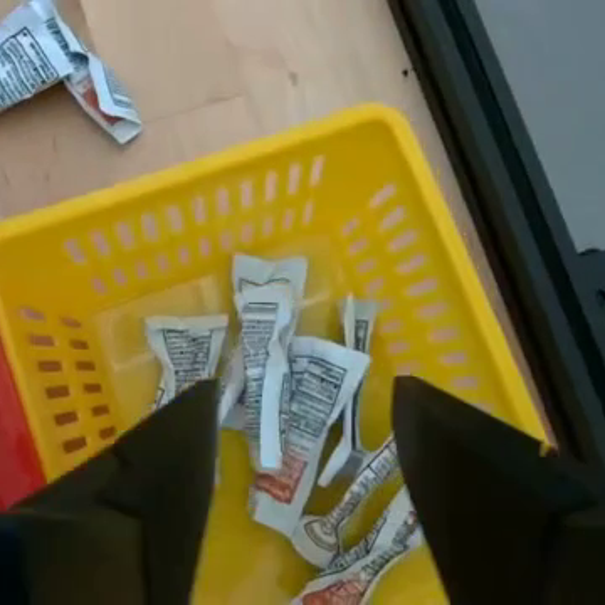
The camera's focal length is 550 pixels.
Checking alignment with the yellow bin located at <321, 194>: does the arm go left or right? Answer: right
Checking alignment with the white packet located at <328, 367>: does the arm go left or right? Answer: right
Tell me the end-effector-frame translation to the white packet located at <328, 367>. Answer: 0.013m right / 0.021m down / 0.055m forward
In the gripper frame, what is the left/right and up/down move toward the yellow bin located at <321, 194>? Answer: 0.010m right / 0.031m up
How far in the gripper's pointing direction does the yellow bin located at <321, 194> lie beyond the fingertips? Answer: 0.065m
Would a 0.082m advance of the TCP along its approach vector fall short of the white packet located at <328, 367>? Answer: no
